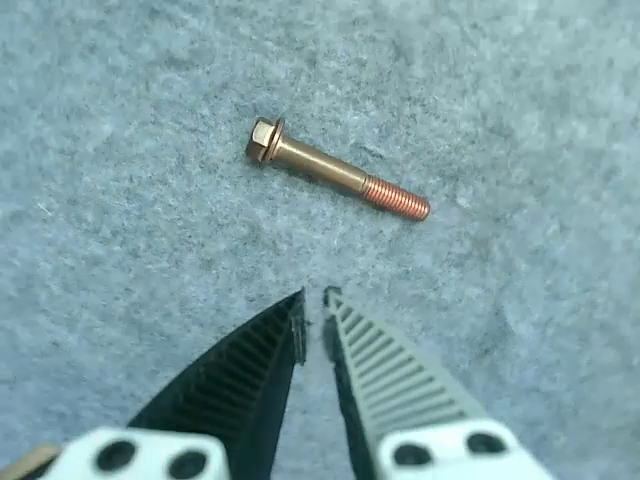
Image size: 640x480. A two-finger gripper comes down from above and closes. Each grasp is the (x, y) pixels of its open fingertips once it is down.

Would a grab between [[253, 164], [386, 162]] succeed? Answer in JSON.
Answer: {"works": false, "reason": "slips"}

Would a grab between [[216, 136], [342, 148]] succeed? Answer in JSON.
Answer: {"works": false, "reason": "slips"}

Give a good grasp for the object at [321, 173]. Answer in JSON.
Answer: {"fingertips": [[326, 210], [360, 134]]}

